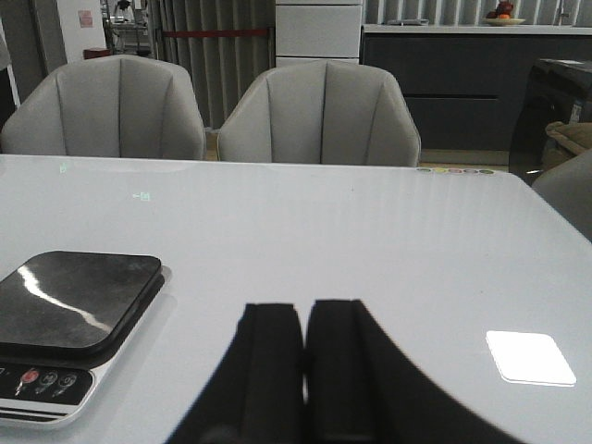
lateral delta fingertips to the scale @ [80, 296]
Something like 19.1 centimetres to the left.

What's the z-distance of the scale @ [80, 296] from the camera?
That's 40.0 centimetres.

